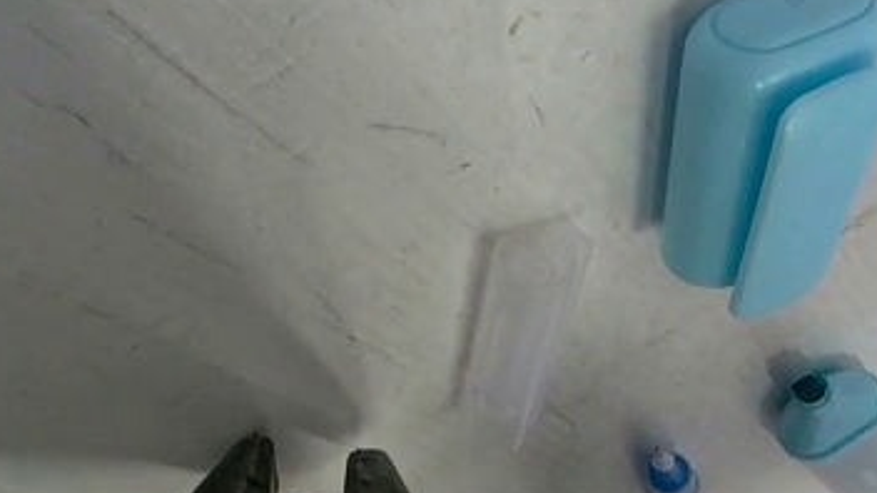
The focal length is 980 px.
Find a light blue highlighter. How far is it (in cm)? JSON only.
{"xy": [783, 83], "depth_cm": 10.5}
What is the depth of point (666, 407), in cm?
18.9
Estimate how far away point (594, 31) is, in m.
0.110
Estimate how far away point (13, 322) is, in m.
0.111
